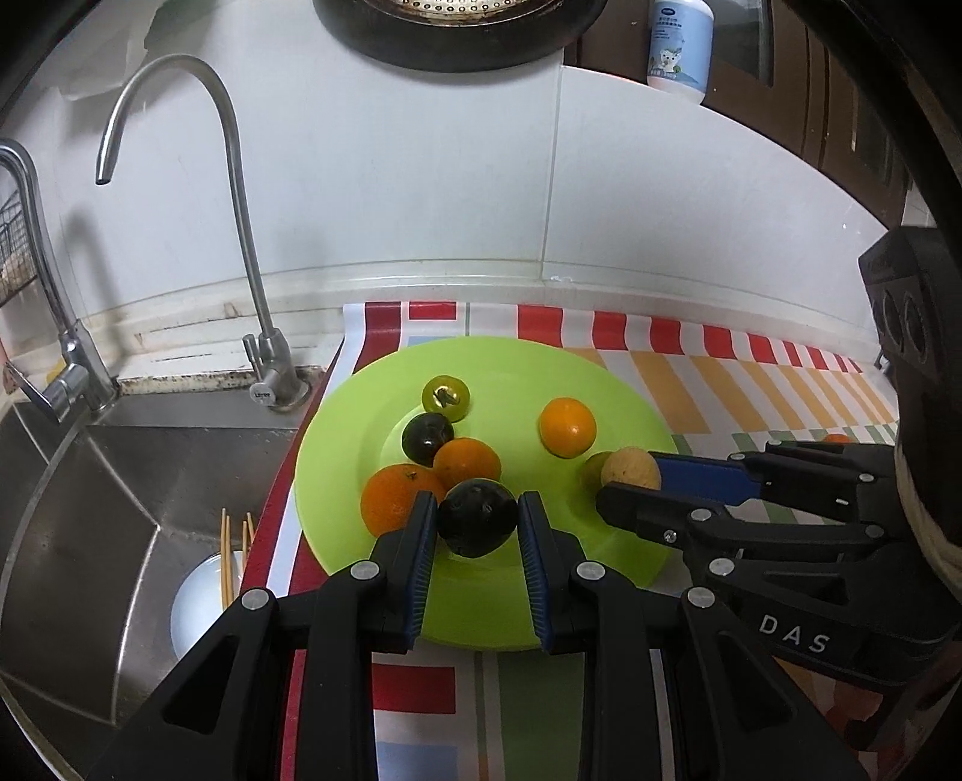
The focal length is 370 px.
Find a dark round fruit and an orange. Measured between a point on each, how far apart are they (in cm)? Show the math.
Dark round fruit: at (479, 510), depth ≈ 11.2 cm
Orange: at (566, 424), depth ≈ 20.2 cm
Offset across the image ≈ 5.4 cm
Depth offset = 20.2 − 11.2 = 9.0 cm
Distance = √(offset across the image² + depth offset²) = √(5.4² + 9.0²) = 10.5 cm
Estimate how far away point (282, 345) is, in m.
0.25
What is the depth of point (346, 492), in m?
0.18
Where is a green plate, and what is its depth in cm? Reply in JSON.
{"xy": [475, 598], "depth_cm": 14.4}
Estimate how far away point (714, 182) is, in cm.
25.2
